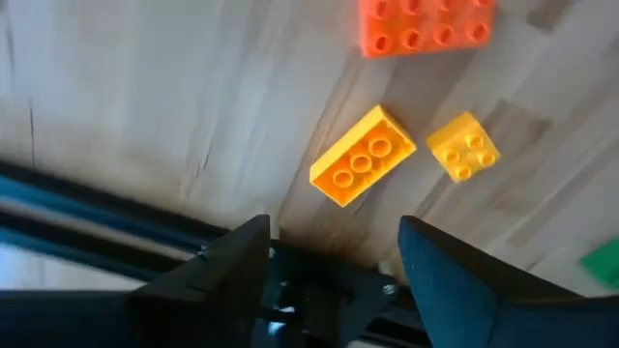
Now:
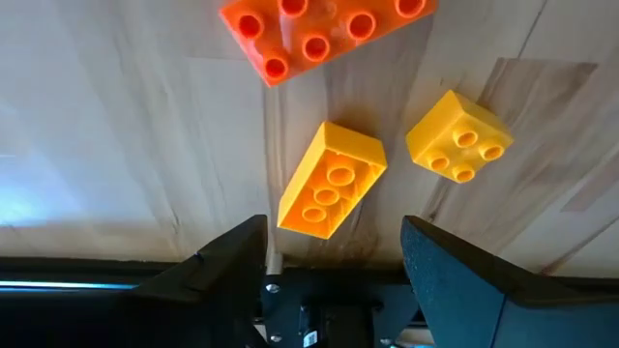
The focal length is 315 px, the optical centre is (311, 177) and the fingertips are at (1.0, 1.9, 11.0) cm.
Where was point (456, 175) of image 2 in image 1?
[458, 172]
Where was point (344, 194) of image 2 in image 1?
[373, 167]
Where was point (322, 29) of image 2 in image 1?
[422, 29]
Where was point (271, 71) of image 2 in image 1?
[377, 45]
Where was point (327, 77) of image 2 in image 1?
[393, 73]
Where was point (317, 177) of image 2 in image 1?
[361, 144]
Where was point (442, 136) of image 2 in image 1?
[458, 137]
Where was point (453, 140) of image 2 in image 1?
[465, 141]
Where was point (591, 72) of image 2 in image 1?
[548, 129]
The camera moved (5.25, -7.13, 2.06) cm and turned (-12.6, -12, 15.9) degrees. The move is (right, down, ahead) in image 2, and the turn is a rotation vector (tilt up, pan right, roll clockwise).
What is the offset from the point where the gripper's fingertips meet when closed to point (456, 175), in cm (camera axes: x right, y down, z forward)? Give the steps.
In image 1: (458, 172)
Lens distortion: small
With the camera's turn undone = (458, 172) rotated by (12.6, 12, -15.9) degrees = (538, 38)
Disparity in y = 38 − 175 = -137 px
Pixels from centre = 38 − 177 = -139 px
Depth = (focal length × move down − pixels from centre × move ahead) / disparity = (315 × (-7.13) − (-139) × 2.06) / (-137) = (-2245.95 − (-286.34)) / (-137) = -1959.61 / (-137) = 14.3 cm
Right of the camera = (x − centre x) × depth / focal length = (456 − 311) × 14.3 / 315 = 6.6 cm
Down from the camera = (y − centre y) × depth / focal length = (175 − 177) × 14.3 / 315 = -0.1 cm
Offset = (right, down, depth) − fingertips = (6.6, -0.1, 14.3) − (1.0, 1.9, 11.0) = (5.6, -2.0, 3.3) cm
Would closing now pinch that exact spot? no
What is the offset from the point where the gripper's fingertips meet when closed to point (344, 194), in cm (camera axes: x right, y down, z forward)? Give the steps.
In image 1: (373, 167)
Lens distortion: small
With the camera's turn undone = (373, 167) rotated by (12.6, 12, -15.9) degrees = (433, 65)
Disparity in y = 65 − 194 = -129 px
Pixels from centre = 65 − 177 = -112 px
Depth = (focal length × move down − pixels from centre × move ahead) / disparity = (315 × (-7.13) − (-112) × 2.06) / (-129) = (-2245.95 − (-230.72)) / (-129) = -2015.23 / (-129) = 15.6 cm
Right of the camera = (x − centre x) × depth / focal length = (344 − 311) × 15.6 / 315 = 1.6 cm
Down from the camera = (y − centre y) × depth / focal length = (194 − 177) × 15.6 / 315 = 0.8 cm
Offset = (right, down, depth) − fingertips = (1.6, 0.8, 15.6) − (1.0, 1.9, 11.0) = (0.6, -1.1, 4.6) cm
Would closing now pinch that exact spot? no
